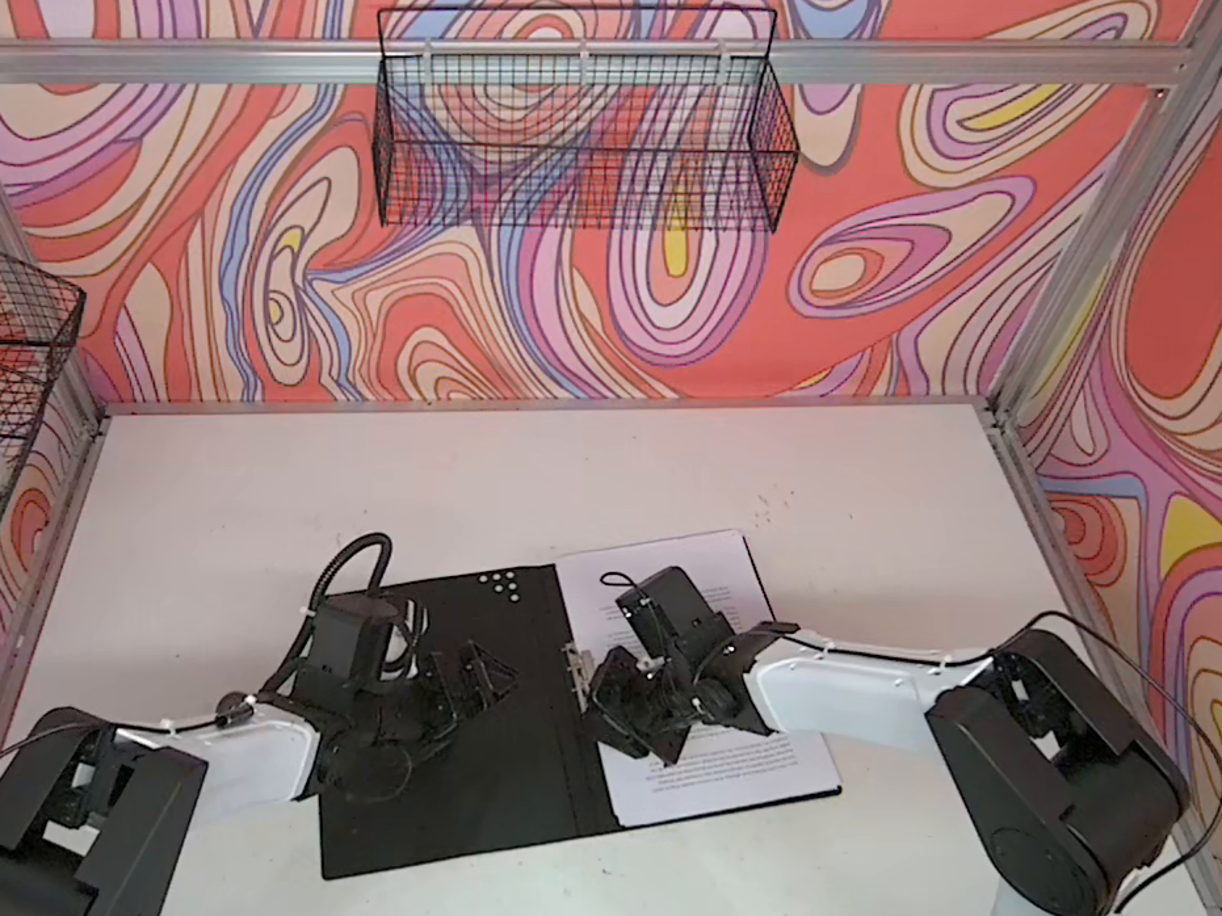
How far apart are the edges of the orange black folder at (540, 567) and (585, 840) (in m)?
0.30
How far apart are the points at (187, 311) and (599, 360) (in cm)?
51.2
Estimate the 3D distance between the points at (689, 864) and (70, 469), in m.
0.89
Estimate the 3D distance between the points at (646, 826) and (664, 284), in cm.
62.2
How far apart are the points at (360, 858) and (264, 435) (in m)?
0.58
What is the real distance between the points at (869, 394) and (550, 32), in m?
0.65
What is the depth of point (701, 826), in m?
0.90
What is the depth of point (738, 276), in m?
1.15
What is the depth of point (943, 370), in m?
1.27
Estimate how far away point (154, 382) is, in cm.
124.2
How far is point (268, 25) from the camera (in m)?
0.92
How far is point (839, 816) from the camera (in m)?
0.91
